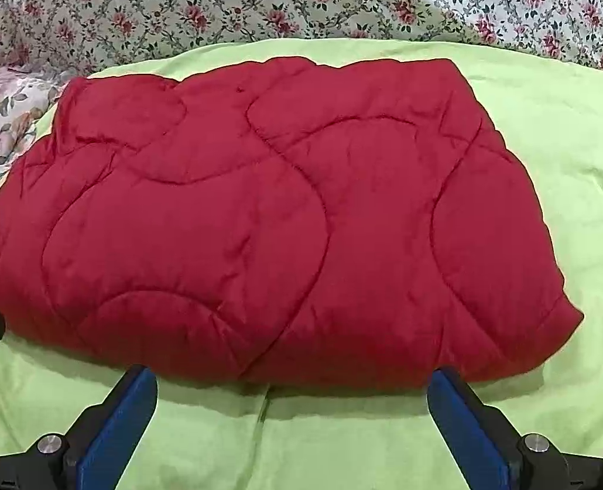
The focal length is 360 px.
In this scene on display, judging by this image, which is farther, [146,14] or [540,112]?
[146,14]

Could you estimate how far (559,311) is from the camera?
6.17 inches

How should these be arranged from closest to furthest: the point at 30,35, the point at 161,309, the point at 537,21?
the point at 161,309
the point at 537,21
the point at 30,35

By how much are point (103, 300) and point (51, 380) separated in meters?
0.13

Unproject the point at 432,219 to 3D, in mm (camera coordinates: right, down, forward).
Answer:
(78, -16, 204)

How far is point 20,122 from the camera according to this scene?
1.666ft

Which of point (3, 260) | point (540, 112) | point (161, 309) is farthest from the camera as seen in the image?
point (540, 112)

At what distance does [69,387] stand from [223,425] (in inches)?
5.61

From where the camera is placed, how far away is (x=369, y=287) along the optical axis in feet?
0.59

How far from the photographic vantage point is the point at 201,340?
0.20 meters

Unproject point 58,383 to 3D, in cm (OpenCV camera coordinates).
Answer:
(-20.7, 11.6, 24.0)

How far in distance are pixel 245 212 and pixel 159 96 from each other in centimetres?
21.5

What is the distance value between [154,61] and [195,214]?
0.53 m

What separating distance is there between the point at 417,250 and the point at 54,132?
0.37 metres

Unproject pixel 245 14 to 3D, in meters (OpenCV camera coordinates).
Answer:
(-0.093, -0.401, 0.526)

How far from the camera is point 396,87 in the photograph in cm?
28.4

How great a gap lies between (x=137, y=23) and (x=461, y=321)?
27.24 inches

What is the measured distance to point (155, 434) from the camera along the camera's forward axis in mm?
216

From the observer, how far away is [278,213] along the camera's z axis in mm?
209

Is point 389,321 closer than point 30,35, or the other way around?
point 389,321

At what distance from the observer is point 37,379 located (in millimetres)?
240

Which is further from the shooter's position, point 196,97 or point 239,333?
point 196,97

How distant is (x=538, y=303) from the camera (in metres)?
0.16
